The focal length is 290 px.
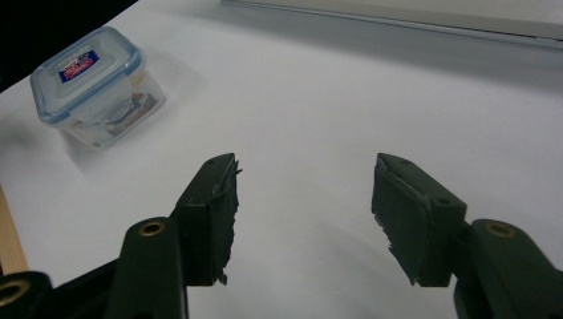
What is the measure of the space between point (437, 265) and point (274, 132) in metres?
0.151

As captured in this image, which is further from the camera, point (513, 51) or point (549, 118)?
point (513, 51)

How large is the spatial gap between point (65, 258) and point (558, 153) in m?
0.300

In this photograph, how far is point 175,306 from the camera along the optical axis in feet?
0.155

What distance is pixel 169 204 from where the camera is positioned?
0.200 metres

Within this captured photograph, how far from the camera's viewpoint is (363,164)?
0.172 m

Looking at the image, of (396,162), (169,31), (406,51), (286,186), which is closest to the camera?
(396,162)

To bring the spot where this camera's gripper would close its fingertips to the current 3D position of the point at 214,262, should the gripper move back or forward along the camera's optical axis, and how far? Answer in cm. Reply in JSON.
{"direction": "back", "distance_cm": 3.9}

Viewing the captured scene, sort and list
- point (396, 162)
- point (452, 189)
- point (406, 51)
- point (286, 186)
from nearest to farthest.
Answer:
point (396, 162), point (452, 189), point (286, 186), point (406, 51)

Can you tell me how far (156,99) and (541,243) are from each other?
0.285 metres

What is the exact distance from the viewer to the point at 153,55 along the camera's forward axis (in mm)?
337

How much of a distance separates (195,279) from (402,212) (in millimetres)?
58

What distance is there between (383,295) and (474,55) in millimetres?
167

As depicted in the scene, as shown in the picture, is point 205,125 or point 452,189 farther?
point 205,125

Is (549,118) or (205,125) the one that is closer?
(549,118)

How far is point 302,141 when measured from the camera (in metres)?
0.196

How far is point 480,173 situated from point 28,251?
30.4 centimetres

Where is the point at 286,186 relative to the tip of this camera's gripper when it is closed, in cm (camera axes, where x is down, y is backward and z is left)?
(1.1, -6.7, 0.6)

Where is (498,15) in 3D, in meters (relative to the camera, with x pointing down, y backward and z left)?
(-0.093, -0.185, -0.141)

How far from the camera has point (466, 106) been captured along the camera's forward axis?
0.562 feet

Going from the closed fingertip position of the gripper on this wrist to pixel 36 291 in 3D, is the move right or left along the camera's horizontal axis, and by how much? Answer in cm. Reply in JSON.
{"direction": "left", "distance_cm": 5.4}

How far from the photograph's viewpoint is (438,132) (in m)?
0.168

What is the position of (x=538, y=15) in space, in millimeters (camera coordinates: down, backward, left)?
(-88, -176, -157)

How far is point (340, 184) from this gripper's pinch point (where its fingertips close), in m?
0.063

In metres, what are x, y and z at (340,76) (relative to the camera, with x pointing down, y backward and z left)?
(-0.063, -0.221, -0.046)

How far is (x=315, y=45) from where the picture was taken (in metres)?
0.253

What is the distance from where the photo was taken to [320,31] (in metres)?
0.263
